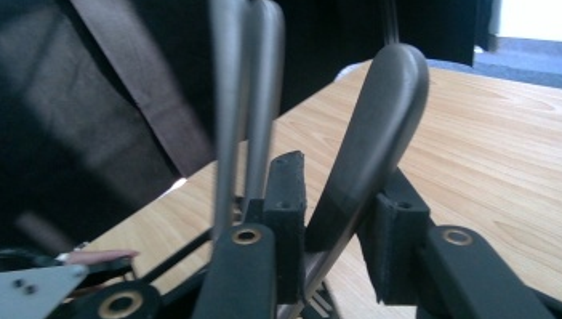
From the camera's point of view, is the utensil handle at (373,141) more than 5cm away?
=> Yes
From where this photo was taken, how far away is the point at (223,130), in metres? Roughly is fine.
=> Looks like 0.14m.
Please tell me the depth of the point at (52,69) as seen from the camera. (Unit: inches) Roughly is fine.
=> Approximately 38in.
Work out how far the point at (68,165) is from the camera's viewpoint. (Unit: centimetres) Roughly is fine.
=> It's about 105cm away.
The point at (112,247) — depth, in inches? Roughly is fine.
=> I'd estimate 16in.
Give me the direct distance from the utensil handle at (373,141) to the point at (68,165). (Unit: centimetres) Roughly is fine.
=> approx 116cm
